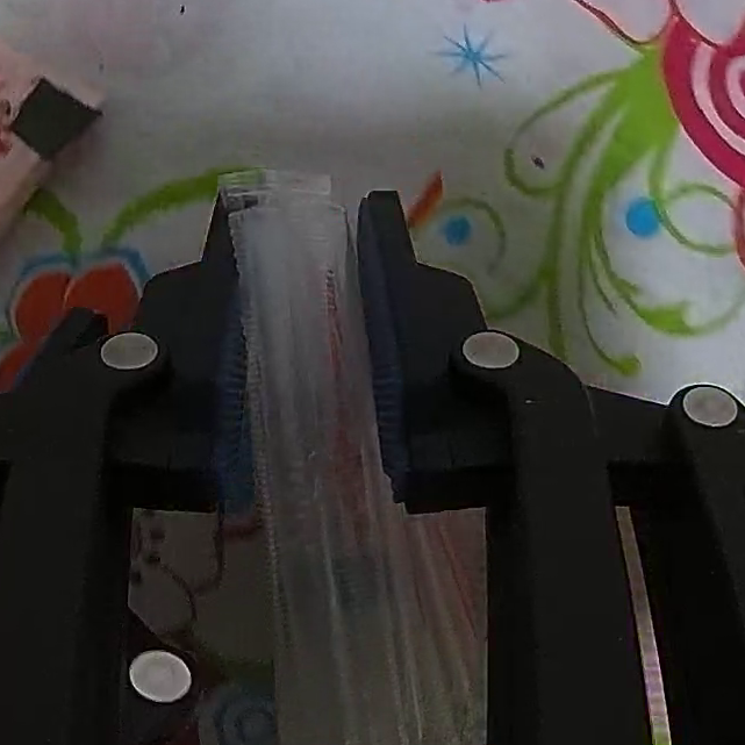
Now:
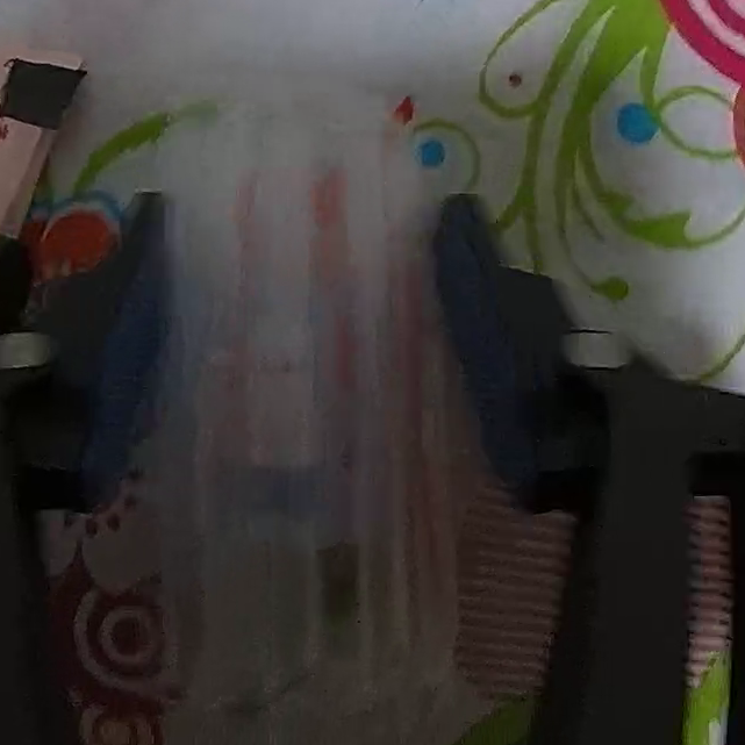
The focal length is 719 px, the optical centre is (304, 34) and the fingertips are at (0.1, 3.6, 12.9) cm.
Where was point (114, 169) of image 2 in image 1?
[142, 228]
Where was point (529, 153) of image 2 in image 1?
[551, 237]
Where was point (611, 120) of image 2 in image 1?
[621, 213]
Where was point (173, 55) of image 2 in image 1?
[196, 120]
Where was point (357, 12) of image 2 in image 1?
[383, 90]
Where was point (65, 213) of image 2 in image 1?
[89, 269]
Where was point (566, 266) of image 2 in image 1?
[585, 342]
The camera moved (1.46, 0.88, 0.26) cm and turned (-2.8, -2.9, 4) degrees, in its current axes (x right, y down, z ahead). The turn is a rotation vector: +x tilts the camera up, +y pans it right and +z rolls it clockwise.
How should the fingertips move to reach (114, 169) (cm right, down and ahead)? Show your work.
Same point in image 1: (142, 228)
Lens distortion: small
Corrected for the turn = (142, 228) rotated by (2.8, 2.9, -4) degrees = (194, 198)
Disparity in x = 194 - 114 = 80 px
Pixels from centre = 194 - 304 = -110 px
Depth = (focal length · move right - pixels from centre · move ahead) / disparity = (719 · 1.46 - (-110) · 0.26) / 80 = (1049.74 - (-28.6)) / 80 = 1078.34 / 80 = 13.5 cm
Right of the camera = (x - centre x) · depth / focal length = (114 - 304) · 13.5 / 719 = -3.6 cm
Down from the camera = (y - centre y) · depth / focal length = (169 - 34) · 13.5 / 719 = 2.5 cm
From the fingertips = (right, down, depth) - fingertips = (-3.6, 2.5, 13.5) - (0.1, 3.6, 12.9) = (-3.7, -1.1, 0.6) cm
Between the fingers? maybe
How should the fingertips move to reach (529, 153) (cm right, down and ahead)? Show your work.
Same point in image 1: (551, 237)
Lens distortion: too large to triangulate
Depth by eye ≈ 13.1 cm
Right of the camera ≈ 4.3 cm
Down from the camera ≈ 2.3 cm
From the fingertips = (right, down, depth) - fingertips = (4.3, 2.3, 13.1) - (0.1, 3.6, 12.9) = (4.2, -1.3, 0.2) cm
Between the fingers? maybe
